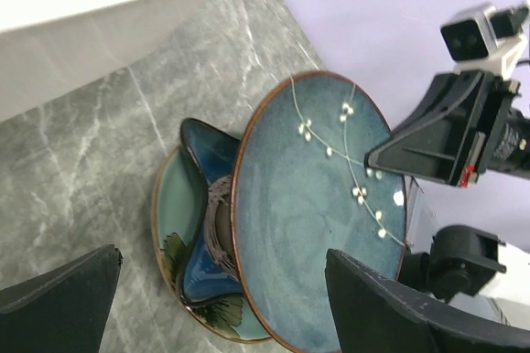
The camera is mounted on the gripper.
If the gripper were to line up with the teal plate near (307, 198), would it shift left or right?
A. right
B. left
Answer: A.
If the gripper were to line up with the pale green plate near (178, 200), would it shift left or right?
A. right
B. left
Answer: B.
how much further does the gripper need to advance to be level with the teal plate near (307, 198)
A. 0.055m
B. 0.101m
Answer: B.
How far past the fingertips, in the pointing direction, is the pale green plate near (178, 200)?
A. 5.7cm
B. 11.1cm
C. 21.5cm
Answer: B.
